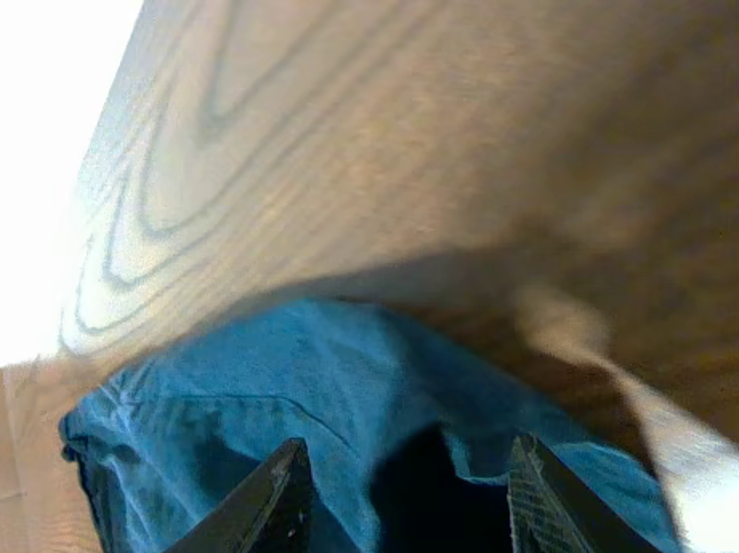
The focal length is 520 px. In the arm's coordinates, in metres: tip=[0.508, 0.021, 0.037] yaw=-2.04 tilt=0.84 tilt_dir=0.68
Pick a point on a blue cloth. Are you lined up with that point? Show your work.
Blue cloth: pixel (236, 399)
Where the gripper would land, going straight down: (536, 417)
Offset right in the image ≈ -0.134 m
Offset up in the image ≈ -0.026 m, after correcting for the viewing angle (in raw pixels, the point is above the landing spot)
Image right, in the arm's axes = (cos(yaw), sin(yaw)) = (cos(-2.04), sin(-2.04)) = (-0.452, -0.892)
Image up, in the arm's axes = (-sin(yaw), cos(yaw)) = (0.892, -0.452)
Move = offset right · image right + offset up · image up = -0.134 · (-0.452, -0.892) + (-0.026) · (0.892, -0.452) = (0.037, 0.131) m
New position = tip + move = (0.508, 0.021) + (0.037, 0.131) = (0.545, 0.152) m
Length of the move = √(0.037² + 0.131²) = 0.136 m
Lined up (within 0.02 m)? 0.136 ≥ 0.02, so no
